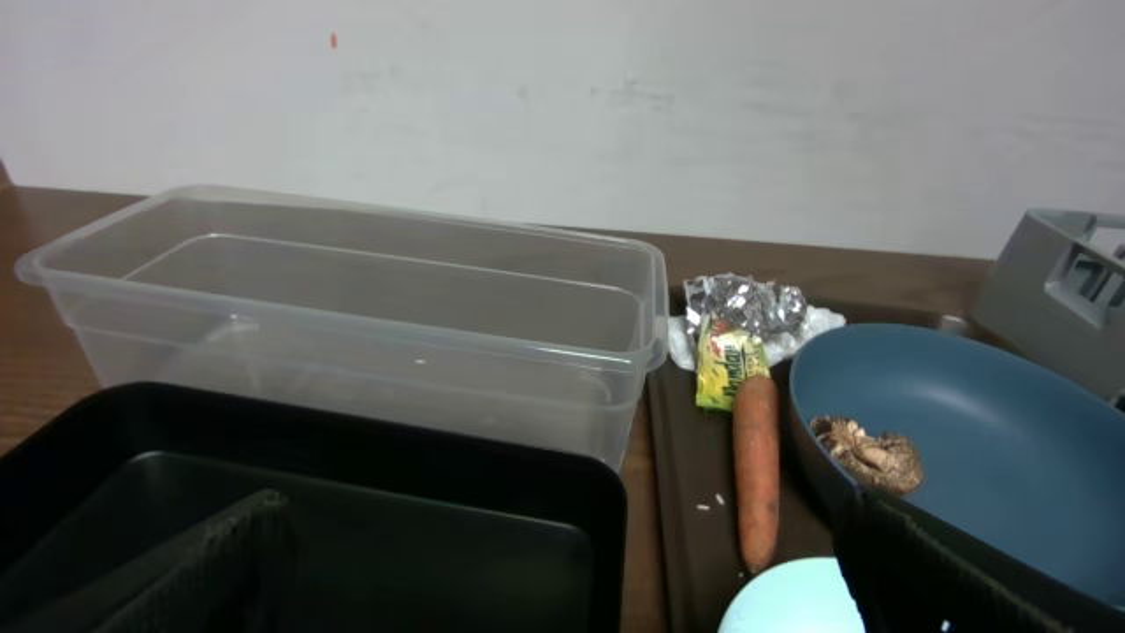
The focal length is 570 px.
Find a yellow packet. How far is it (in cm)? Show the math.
Location: (732, 350)
Edge pixels: (698, 362), (767, 368)
Apparent size = √((767 - 698)² + (368 - 362)²) = 69 px
Physical size ≈ 4.8 cm
Depth = focal length · physical size / apparent size = 570 · 4.8 / 69 = 39.7 cm
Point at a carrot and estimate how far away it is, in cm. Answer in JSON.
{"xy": [756, 401], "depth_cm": 34.0}
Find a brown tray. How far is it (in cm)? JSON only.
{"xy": [705, 572], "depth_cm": 26.9}
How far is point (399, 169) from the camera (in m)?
0.587
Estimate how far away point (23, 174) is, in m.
0.587
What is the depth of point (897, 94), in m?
0.549
